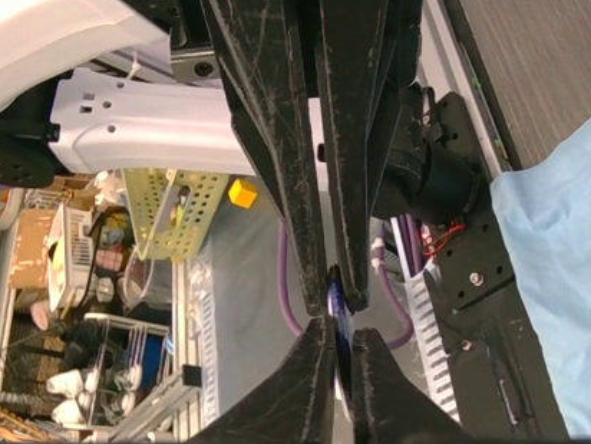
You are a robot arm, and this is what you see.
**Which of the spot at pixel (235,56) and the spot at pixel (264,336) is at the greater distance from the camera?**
spot at pixel (264,336)

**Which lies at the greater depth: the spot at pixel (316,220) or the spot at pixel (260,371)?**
spot at pixel (260,371)

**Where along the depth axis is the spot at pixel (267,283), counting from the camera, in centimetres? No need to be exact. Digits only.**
75

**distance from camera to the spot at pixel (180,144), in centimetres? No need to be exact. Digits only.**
43

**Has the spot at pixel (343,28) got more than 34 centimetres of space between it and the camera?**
Nope

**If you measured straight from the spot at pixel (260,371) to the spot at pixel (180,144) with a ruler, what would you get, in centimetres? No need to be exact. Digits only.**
36

